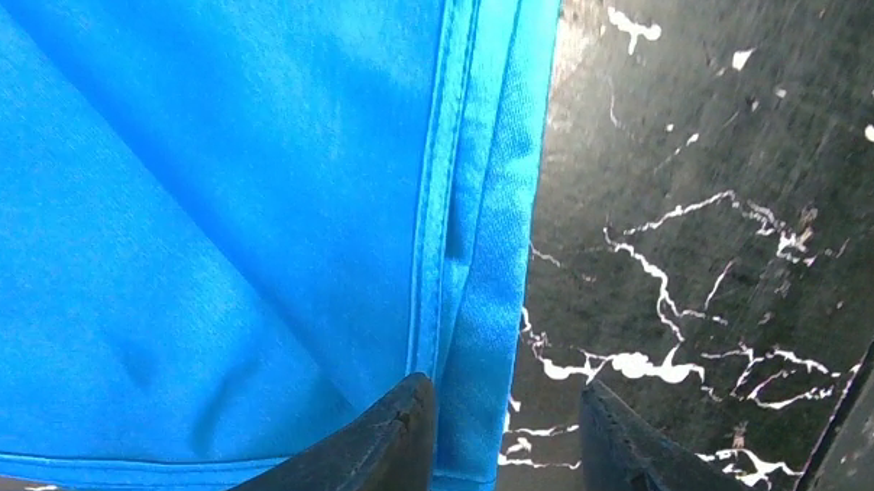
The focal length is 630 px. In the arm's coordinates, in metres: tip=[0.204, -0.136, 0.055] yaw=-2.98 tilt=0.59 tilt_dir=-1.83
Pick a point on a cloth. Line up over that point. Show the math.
Cloth: pixel (229, 139)
Spot straight below the gripper: (476, 339)
Offset right in the picture ≈ -0.059 m
Offset up in the picture ≈ 0.056 m
Picture right, in the arm's axes = (cos(yaw), sin(yaw)) = (cos(-2.98), sin(-2.98)) = (-0.987, -0.161)
Picture up, in the arm's axes = (-sin(yaw), cos(yaw)) = (0.161, -0.987)
Move = offset right * picture right + offset up * picture up = -0.059 * (-0.987, -0.161) + 0.056 * (0.161, -0.987) = (0.067, -0.046) m
New position = tip + move = (0.204, -0.136) + (0.067, -0.046) = (0.271, -0.182) m
Length of the move = sqrt(0.067^2 + (-0.046)^2) = 0.081 m
Already lined up (within 0.02 m)? 0.081 >= 0.02, so no
